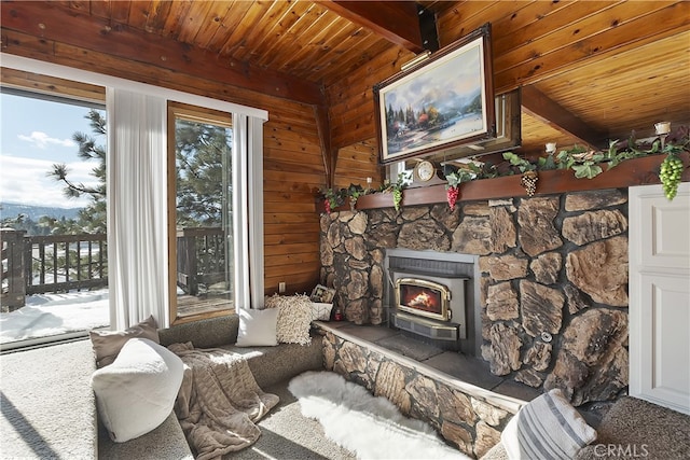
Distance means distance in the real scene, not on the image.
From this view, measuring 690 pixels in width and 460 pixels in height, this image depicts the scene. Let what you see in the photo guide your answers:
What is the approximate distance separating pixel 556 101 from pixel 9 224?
3.90 meters

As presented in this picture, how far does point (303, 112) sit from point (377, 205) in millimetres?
1493

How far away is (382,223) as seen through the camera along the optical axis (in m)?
2.88

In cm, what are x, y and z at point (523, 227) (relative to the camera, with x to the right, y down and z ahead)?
(109, -1, 185)

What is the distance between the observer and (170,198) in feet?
8.63

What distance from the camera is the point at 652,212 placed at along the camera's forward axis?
1.43 metres

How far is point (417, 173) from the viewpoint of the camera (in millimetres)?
2428

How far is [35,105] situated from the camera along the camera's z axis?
222 centimetres

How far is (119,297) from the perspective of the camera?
2.37m

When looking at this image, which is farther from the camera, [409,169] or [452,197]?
[409,169]

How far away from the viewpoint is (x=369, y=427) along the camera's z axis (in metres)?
2.09

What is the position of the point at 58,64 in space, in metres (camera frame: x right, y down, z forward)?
(-2.08, -1.21, 2.21)

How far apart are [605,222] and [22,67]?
3.68 m

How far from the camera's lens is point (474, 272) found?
7.36ft

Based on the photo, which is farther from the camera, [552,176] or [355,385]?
[355,385]

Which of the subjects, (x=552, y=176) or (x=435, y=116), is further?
(x=435, y=116)

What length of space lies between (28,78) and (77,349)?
1925 mm

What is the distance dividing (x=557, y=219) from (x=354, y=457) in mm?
1856

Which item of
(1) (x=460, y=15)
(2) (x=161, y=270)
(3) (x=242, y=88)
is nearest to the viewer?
(1) (x=460, y=15)

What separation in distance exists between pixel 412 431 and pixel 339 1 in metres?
2.77

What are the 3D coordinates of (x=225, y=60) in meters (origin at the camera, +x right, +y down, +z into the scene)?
(-1.14, -1.62, 2.92)

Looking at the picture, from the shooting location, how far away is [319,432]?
2059 millimetres

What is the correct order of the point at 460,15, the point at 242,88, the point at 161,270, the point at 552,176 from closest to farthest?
the point at 552,176 < the point at 460,15 < the point at 161,270 < the point at 242,88
